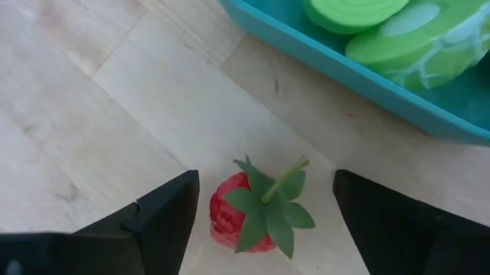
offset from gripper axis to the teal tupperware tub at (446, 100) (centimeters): right by 7 and up by 4
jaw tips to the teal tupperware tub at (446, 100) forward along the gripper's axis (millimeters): 5
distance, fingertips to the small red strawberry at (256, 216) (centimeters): 3
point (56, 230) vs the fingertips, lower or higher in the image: lower
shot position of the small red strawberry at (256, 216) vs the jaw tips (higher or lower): lower
